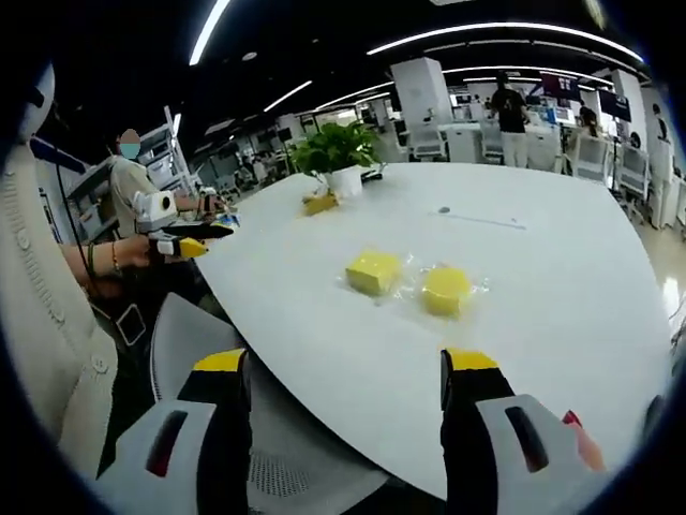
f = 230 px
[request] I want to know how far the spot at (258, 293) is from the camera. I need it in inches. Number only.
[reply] 20.8
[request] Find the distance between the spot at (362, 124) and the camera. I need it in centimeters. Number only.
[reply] 82.8
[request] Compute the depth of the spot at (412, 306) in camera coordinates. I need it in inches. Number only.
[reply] 14.4
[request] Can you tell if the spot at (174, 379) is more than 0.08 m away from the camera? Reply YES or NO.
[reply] YES.
